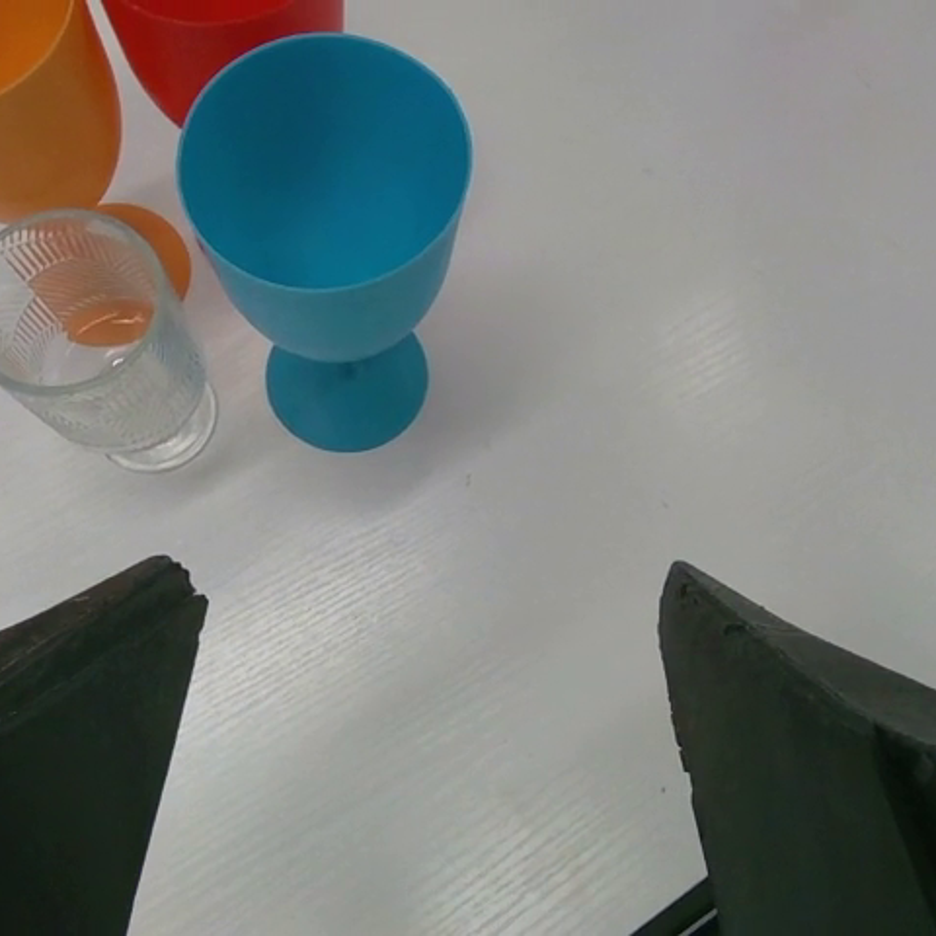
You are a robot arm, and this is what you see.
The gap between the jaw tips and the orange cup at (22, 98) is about 7.7 in.
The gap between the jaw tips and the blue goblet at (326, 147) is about 7.3 in.
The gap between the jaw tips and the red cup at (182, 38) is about 7.7 in.
